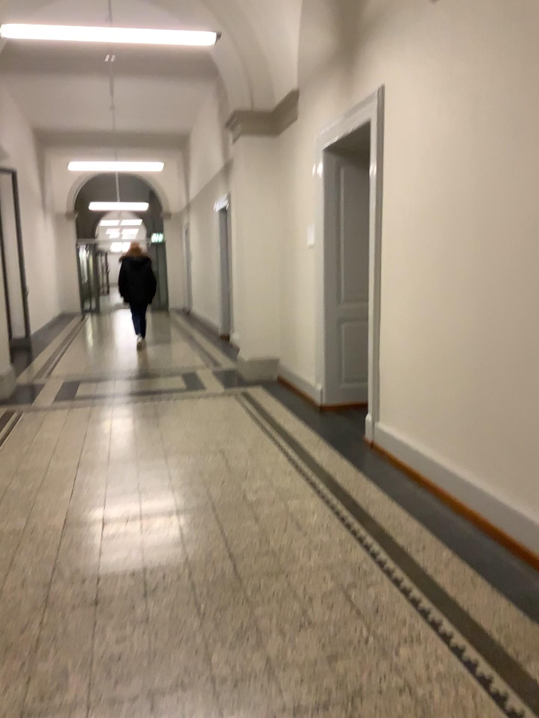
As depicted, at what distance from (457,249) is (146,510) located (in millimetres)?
2217

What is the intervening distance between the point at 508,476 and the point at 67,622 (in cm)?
205

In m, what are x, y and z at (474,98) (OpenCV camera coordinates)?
(1.03, -1.26, 2.97)

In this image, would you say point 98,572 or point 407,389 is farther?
point 407,389

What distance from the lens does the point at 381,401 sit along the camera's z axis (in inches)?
163

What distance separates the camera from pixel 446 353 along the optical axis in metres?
3.31

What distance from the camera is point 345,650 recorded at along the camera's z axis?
6.80 ft

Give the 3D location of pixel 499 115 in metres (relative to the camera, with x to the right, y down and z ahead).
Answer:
(1.08, -1.11, 2.80)

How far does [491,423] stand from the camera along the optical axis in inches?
116

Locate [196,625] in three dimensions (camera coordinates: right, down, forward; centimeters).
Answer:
(-27, 104, 227)

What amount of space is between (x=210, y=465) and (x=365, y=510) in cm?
118

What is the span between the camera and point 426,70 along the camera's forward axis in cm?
342

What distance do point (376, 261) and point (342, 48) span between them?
2032 mm

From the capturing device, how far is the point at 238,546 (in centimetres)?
288

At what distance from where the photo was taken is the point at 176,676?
1995 mm

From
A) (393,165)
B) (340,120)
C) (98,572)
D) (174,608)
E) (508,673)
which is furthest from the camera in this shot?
(340,120)

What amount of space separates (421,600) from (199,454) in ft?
6.95

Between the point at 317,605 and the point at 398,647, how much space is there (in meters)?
0.39

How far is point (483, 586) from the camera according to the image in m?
2.48

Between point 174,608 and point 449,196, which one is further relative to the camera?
point 449,196

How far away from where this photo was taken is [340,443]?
4391 mm

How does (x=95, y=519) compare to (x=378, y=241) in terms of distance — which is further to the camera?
(x=378, y=241)

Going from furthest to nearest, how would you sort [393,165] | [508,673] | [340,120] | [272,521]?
1. [340,120]
2. [393,165]
3. [272,521]
4. [508,673]
